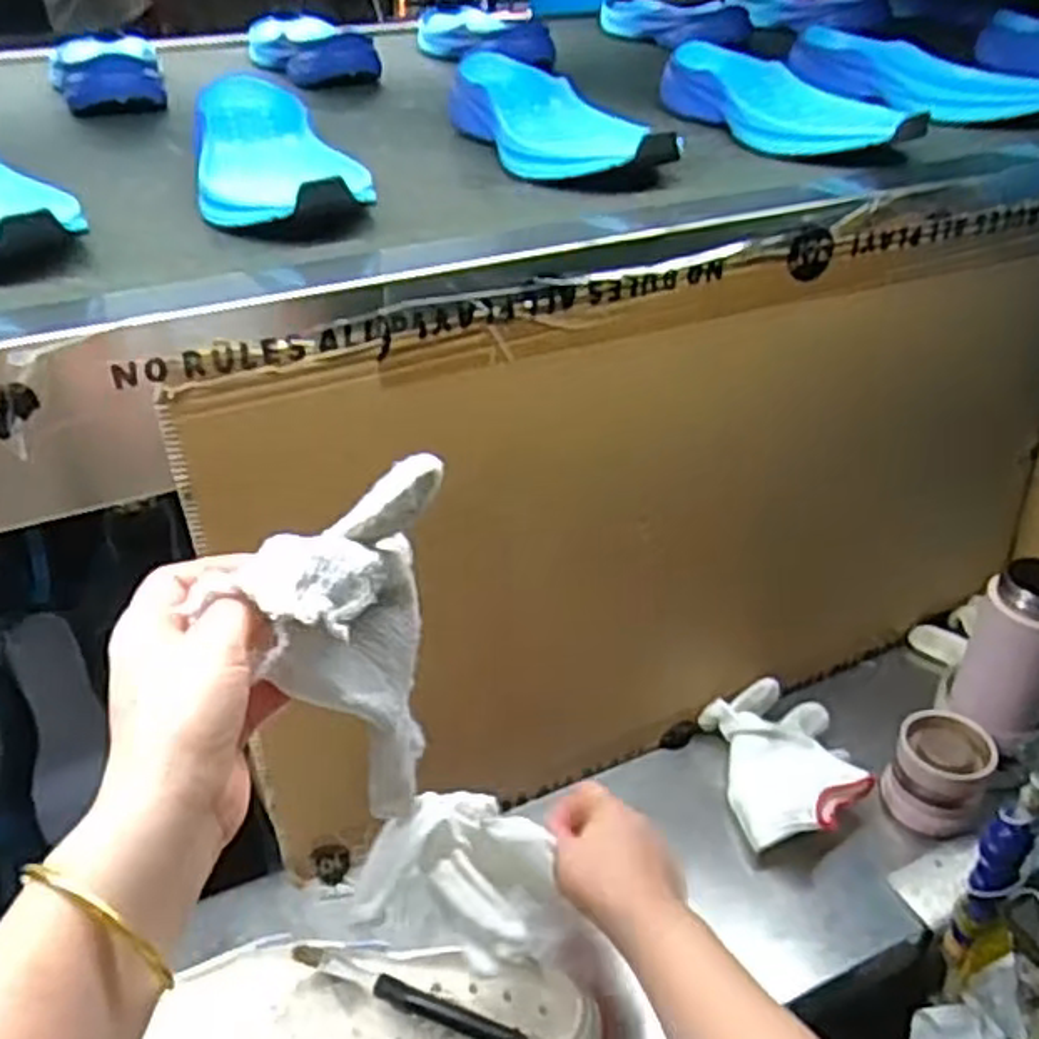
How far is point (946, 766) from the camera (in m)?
0.691
